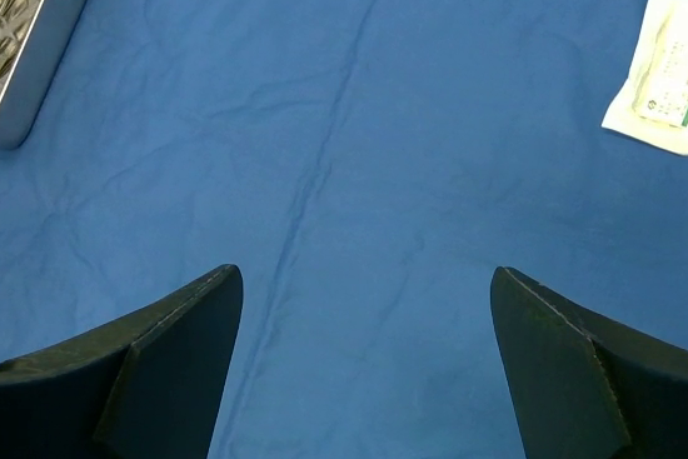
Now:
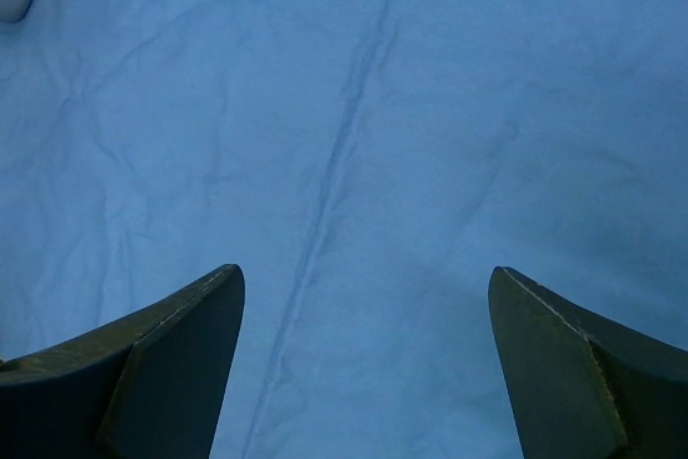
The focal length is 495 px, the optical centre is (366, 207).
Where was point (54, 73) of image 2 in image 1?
[42, 192]
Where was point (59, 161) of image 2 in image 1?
[37, 269]
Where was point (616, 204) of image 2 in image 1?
hidden
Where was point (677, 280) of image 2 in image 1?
hidden
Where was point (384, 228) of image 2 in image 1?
[320, 324]
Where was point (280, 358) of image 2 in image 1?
[229, 445]
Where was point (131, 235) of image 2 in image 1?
hidden
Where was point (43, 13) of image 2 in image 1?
[38, 143]
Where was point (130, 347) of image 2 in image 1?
on the gripper
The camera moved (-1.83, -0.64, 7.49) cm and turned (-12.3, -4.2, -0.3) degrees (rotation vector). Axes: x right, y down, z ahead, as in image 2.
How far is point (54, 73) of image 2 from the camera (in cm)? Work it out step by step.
In image 1: (42, 192)
Lens distortion: small
Without the rotation = (42, 192) rotated by (12.3, 4.2, 0.3) degrees = (83, 85)
Parallax in x = 83 − 54 = 29 px
Pixels from centre = 83 − 366 = -283 px
Depth = (focal length × move right − pixels from centre × move ahead) ÷ parallax = (495 × (-1.83) − (-283) × 7.49) ÷ 29 = (-905.85 − (-2119.67)) ÷ 29 = 1213.82 ÷ 29 = 41.9 cm
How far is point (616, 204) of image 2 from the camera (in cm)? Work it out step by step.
In image 1: hidden, so can't triangulate
Depth ≈ 26.8 cm
